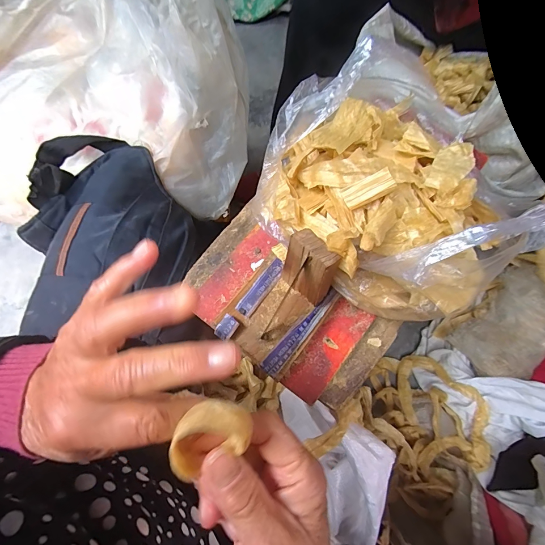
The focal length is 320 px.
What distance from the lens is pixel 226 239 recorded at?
0.383m

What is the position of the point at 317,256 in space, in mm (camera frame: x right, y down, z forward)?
(37, -12, 266)

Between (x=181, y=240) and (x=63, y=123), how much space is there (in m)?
0.234

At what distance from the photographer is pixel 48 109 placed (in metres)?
0.443

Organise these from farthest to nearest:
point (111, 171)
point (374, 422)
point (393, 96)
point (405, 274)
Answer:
point (374, 422) > point (111, 171) > point (393, 96) > point (405, 274)

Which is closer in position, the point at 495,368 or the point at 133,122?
the point at 133,122

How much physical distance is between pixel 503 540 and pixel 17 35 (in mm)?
1103

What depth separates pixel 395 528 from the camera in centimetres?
57.9

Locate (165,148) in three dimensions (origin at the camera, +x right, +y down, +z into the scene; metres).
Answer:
(-0.150, -0.171, 0.454)

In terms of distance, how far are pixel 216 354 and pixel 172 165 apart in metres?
0.389

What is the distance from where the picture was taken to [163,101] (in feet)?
1.523

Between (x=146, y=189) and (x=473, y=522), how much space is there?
739 millimetres

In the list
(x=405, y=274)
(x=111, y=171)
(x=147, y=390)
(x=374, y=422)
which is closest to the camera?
(x=147, y=390)

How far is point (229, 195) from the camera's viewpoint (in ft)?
1.717

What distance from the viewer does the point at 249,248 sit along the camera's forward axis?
14.46 inches

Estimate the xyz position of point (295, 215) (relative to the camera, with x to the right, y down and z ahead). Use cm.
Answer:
(2.0, -5.1, 29.6)

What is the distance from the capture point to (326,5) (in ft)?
1.809

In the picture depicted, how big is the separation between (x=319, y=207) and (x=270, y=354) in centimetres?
14.7

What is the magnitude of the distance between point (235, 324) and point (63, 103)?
40.1cm

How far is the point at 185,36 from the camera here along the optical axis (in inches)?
15.60

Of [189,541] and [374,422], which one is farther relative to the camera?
[374,422]

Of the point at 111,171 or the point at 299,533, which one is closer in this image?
the point at 299,533

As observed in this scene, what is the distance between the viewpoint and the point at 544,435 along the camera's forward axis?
22.28 inches
